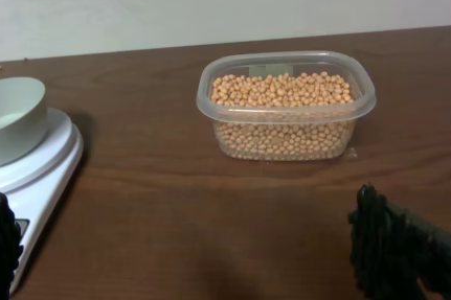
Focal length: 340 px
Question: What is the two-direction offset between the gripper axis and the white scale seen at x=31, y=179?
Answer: left by 14.1 cm, then down by 12.2 cm

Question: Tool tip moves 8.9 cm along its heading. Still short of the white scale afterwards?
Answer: yes

